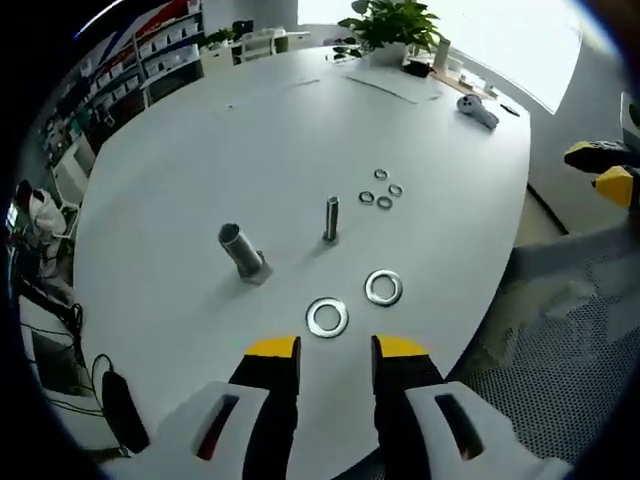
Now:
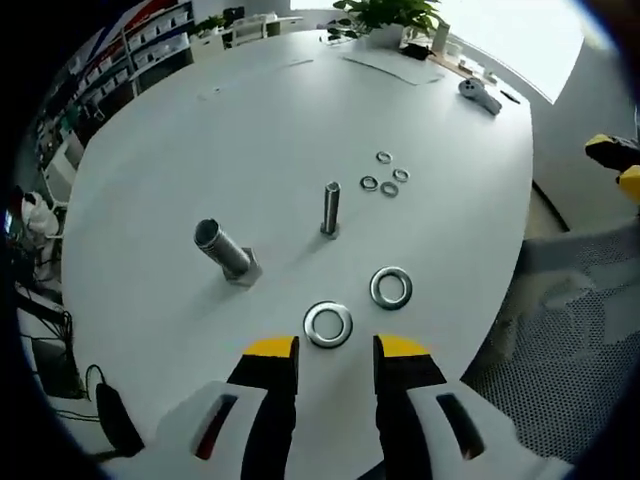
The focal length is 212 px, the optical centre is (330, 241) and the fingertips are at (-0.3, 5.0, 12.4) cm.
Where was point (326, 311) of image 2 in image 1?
[326, 306]
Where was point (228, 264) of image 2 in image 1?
[244, 262]
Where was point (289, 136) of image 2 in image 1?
[296, 154]
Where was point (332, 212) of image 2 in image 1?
[333, 222]
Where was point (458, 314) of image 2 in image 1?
[447, 314]
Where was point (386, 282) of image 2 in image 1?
[379, 282]
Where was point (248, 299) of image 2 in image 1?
[259, 296]
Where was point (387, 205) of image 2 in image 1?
[382, 217]
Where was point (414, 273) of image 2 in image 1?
[405, 277]
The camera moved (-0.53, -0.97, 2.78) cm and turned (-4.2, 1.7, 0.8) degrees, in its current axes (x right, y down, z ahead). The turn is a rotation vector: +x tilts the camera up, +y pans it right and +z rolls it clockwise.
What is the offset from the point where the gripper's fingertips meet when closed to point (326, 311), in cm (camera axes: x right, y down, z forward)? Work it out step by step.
Match in image 1: (326, 306)
Lens distortion: small
Without the rotation = (326, 306) rotated by (4.2, -1.7, -0.8) degrees = (321, 289)
Parallax in y = 289 - 311 = -22 px
Pixels from centre = 289 - 241 = 48 px
Depth = (focal length · move down - pixels from centre · move ahead) / parallax = (212 · (-0.97) - 48 · 2.78) / (-22) = (-205.64 - 133.44) / (-22) = -339.08 / (-22) = 15.4 cm
Right of the camera ≈ -0.3 cm
Down from the camera ≈ 5.3 cm
From the fingertips = (right, down, depth) - fingertips = (-0.3, 5.3, 15.4) - (-0.3, 5.0, 12.4) = (0.0, 0.3, 3.0) cm
Between the fingers? no
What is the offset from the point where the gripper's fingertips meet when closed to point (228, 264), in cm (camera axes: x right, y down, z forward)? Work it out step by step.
Match in image 1: (244, 262)
Lens distortion: small
Without the rotation = (244, 262) rotated by (4.2, -1.7, -0.8) degrees = (237, 248)
Parallax in y = 248 - 264 = -16 px
Pixels from centre = 248 - 241 = 7 px
Depth = (focal length · move down - pixels from centre · move ahead) / parallax = (212 · (-0.97) - 7 · 2.78) / (-16) = (-205.64 - 19.46) / (-16) = -225.1 / (-16) = 14.1 cm
Right of the camera ≈ -7.5 cm
Down from the camera ≈ 1.7 cm
From the fingertips = (right, down, depth) - fingertips = (-7.5, 1.7, 14.1) - (-0.3, 5.0, 12.4) = (-7.2, -3.3, 1.7) cm
Between the fingers? no
